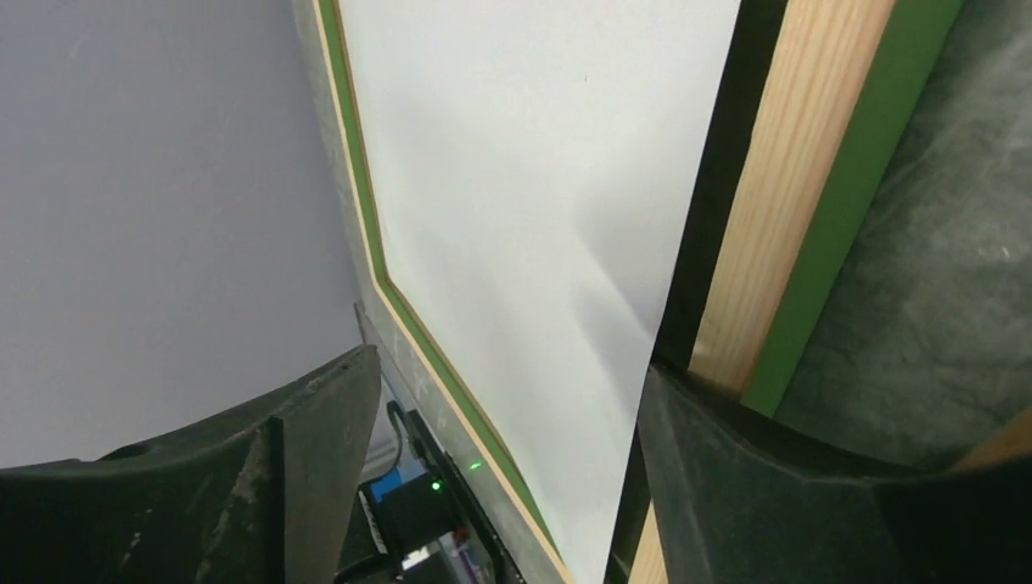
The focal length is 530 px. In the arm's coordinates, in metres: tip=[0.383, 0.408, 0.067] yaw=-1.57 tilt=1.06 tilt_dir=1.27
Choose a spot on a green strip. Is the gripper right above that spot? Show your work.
Green strip: at (908, 73)
Going straight down, the gripper lands at: (618, 312)
Gap right in the image: about 0.057 m
Gap up in the image: about 0.083 m
Image right, in the arm's axes = (cos(yaw), sin(yaw)) = (cos(-1.57), sin(-1.57)) = (0.001, -1.000)
Image up, in the arm's axes = (-sin(yaw), cos(yaw)) = (1.000, 0.001)
Move = gap right * image right + gap up * image up = 0.057 * (0.001, -1.000) + 0.083 * (1.000, 0.001) = (0.083, -0.057) m
Target = tip + move = (0.383, 0.408) + (0.083, -0.057) = (0.466, 0.351) m
Distance to move = sqrt(0.083^2 + (-0.057)^2) = 0.101 m
Lined up (within 0.02 m)? 0.101 >= 0.02, so no
